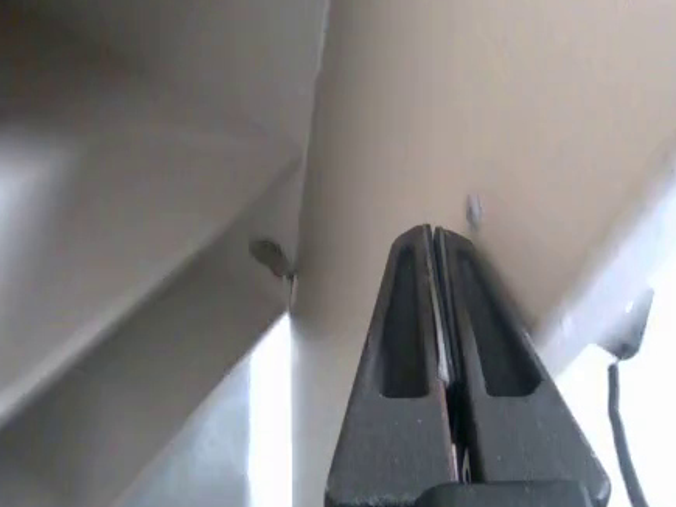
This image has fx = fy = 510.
Depth reading at the spot at (x=111, y=132)? Give it in centimeters. Answer: 49.9
Depth reading at the spot at (x=285, y=154)? Give it in centimeters. Answer: 52.4
Depth reading at the spot at (x=327, y=17)? Give it in centimeters. Answer: 41.3
Depth reading at the spot at (x=193, y=24)? Give it in centimeters. Answer: 48.7
Depth reading at the spot at (x=90, y=98)? Give it in centimeters. Answer: 52.5
Depth reading at the spot at (x=227, y=428)? Give it in centimeters. Answer: 71.3
how far is it the spot at (x=327, y=17) to the spot at (x=111, y=132)
Give it in centimeters. Answer: 23.3
Range to the spot at (x=218, y=123)? Give it in centimeters. Answer: 53.4
